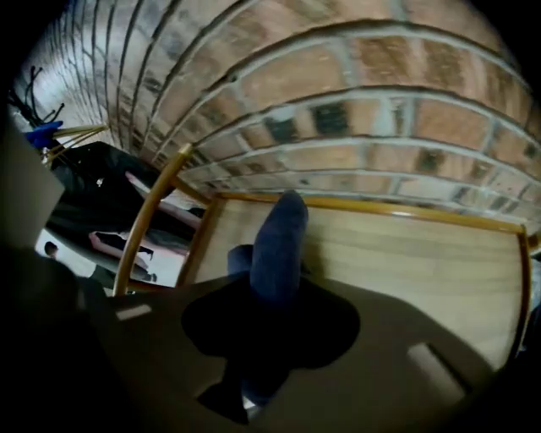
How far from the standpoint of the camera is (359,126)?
10.9 centimetres

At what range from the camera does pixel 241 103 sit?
133 millimetres

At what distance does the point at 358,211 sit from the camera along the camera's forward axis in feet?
0.486

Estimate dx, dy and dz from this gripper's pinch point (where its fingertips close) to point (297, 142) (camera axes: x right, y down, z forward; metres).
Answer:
(0.046, -0.152, 0.057)

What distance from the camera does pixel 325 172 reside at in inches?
7.63

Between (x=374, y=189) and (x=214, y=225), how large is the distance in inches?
13.52

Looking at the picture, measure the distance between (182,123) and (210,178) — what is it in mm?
189

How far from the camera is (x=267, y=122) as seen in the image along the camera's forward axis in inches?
5.89

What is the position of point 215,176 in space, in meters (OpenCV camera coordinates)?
(-0.153, -0.104, 0.339)

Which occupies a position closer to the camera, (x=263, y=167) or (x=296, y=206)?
(x=296, y=206)

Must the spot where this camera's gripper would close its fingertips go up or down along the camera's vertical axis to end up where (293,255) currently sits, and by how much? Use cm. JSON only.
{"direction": "up", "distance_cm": 2.6}

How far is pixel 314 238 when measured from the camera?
16.8 cm

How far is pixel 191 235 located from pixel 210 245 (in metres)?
0.436

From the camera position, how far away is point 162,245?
19.07 inches

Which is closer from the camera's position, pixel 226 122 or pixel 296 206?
pixel 296 206

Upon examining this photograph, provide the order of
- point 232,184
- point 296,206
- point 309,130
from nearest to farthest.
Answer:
point 296,206
point 309,130
point 232,184

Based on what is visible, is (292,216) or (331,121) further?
(331,121)

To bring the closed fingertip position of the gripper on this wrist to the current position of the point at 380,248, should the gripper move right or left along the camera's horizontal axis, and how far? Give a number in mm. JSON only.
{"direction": "right", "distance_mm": 135}

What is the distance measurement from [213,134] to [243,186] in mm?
161

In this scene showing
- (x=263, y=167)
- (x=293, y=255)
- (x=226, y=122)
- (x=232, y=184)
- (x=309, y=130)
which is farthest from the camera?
(x=232, y=184)

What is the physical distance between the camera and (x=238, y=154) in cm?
22.8

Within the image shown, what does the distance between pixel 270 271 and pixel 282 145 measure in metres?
0.173

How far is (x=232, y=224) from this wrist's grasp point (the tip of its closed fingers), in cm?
17.9

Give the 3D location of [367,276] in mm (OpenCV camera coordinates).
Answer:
(108, 70, 113)

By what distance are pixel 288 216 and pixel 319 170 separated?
14.3cm

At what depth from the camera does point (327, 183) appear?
0.708 ft

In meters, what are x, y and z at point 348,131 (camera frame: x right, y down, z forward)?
(0.093, -0.096, 0.121)
